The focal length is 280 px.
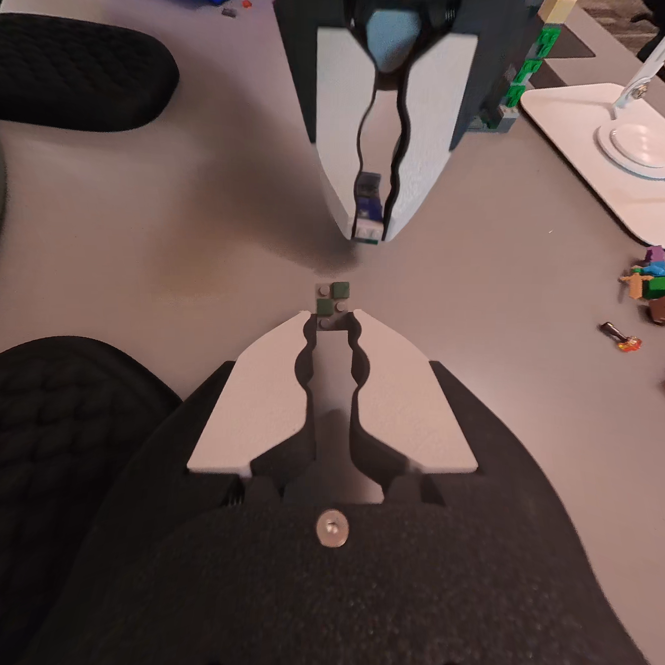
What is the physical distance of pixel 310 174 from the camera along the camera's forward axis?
239 mm

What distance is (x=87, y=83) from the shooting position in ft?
0.74

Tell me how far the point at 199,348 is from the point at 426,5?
0.638 ft

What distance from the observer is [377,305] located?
7.70 inches

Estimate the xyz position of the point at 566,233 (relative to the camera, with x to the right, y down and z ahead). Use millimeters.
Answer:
(201, -85, 240)

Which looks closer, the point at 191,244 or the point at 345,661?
the point at 345,661

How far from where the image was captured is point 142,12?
0.31 metres

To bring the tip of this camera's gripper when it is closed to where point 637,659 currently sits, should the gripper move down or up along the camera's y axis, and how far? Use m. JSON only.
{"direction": "down", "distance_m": 0.055}

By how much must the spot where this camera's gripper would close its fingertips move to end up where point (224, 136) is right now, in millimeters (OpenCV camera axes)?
(-95, -164, 103)

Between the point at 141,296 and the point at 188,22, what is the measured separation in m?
0.35

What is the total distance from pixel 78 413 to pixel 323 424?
4.78 inches

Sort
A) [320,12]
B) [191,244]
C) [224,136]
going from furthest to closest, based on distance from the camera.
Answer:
1. [224,136]
2. [191,244]
3. [320,12]

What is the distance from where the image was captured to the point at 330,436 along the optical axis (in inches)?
6.27

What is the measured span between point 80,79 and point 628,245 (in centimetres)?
48.1

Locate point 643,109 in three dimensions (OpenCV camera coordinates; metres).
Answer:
(0.354, -0.254, 0.317)

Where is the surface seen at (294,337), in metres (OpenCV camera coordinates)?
(-0.015, 0.002, 0.107)

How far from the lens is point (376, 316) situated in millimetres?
192

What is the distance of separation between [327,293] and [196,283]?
104mm

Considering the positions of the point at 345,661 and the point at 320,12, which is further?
the point at 320,12

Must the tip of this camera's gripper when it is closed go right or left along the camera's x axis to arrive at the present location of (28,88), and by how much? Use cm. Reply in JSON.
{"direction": "left", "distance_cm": 23.8}

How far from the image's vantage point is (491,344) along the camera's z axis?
192 mm

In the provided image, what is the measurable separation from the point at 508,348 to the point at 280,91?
318mm

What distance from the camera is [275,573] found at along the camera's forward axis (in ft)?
0.14

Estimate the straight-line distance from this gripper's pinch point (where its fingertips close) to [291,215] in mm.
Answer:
117

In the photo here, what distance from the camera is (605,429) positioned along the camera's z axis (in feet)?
0.57

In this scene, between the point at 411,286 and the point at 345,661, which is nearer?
the point at 345,661

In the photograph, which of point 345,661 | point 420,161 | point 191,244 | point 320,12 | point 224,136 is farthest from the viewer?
point 224,136
